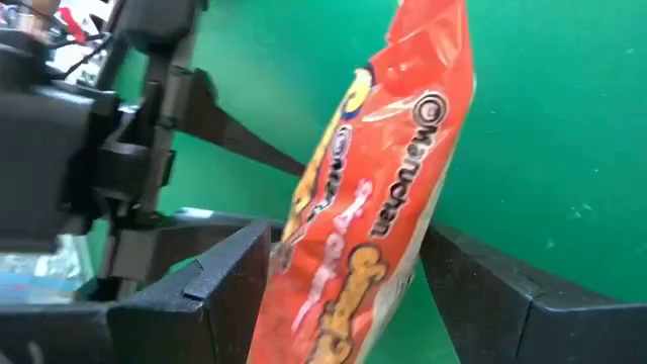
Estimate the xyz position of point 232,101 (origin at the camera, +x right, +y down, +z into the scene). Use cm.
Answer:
(-7.3, -6.6, 27.0)

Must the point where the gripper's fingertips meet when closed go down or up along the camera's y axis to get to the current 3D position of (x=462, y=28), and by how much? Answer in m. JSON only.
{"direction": "up", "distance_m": 0.056}

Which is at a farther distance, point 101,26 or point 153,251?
point 101,26

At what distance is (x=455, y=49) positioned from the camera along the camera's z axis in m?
0.081

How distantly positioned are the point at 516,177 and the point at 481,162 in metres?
0.015

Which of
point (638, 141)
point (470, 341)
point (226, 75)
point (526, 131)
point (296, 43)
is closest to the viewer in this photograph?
point (470, 341)

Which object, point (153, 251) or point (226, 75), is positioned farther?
point (226, 75)

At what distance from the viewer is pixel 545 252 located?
12.1 centimetres

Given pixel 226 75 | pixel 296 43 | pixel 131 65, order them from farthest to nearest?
pixel 131 65 > pixel 226 75 > pixel 296 43

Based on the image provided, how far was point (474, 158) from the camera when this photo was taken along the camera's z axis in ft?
0.470

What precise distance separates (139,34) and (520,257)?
7.00 inches

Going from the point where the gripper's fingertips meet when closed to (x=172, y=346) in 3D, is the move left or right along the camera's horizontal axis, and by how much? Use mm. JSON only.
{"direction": "left", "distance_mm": 32}

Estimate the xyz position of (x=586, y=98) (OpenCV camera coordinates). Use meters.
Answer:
(0.100, -0.031, 0.122)

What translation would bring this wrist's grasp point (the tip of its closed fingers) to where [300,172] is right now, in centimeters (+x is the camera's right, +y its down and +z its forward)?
(-2.2, -2.4, 6.7)

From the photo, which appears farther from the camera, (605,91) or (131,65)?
(131,65)

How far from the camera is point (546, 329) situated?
0.182ft

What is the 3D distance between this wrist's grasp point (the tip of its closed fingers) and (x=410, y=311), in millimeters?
64

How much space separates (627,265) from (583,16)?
9.4 centimetres

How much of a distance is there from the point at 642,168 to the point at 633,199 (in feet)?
0.036

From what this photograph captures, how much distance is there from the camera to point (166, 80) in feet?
0.471

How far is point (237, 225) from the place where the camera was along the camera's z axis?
17.1 centimetres

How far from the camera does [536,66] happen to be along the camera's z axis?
13.4 cm

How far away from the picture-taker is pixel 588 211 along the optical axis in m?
0.116

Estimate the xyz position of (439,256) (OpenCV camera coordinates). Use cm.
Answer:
(3.3, 2.1, 9.1)

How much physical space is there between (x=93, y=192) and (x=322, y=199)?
0.103 m

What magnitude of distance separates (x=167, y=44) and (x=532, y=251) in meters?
0.169

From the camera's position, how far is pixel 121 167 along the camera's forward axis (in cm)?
13.7
